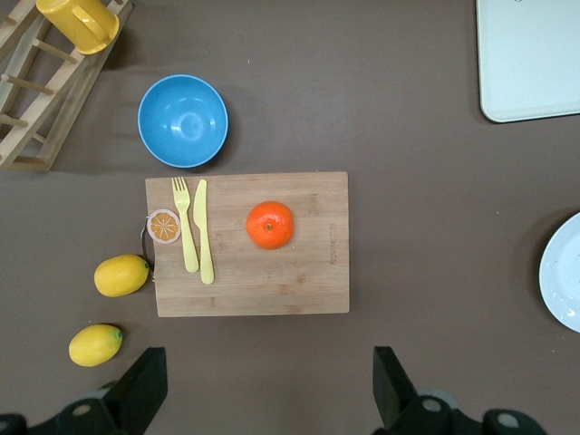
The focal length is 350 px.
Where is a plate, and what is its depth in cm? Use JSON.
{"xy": [560, 258], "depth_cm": 58.4}
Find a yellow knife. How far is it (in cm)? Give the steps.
Location: (200, 203)
Edge pixels: (199, 183), (206, 284)
Apparent size = √((206 - 199)² + (284 - 183)²) = 101 px
Real size ≈ 16.6 cm
Depth = focal length × real size / apparent size = 350 × 16.6 / 101 = 57.5 cm
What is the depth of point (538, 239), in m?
0.587
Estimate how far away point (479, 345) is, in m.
0.612
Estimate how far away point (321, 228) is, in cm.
57.6
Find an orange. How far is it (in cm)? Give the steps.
Location: (270, 221)
Edge pixels: (246, 225), (294, 225)
Apparent size = 294 - 246 = 48 px
Real size ≈ 7.3 cm
Depth = focal length × real size / apparent size = 350 × 7.3 / 48 = 53.2 cm
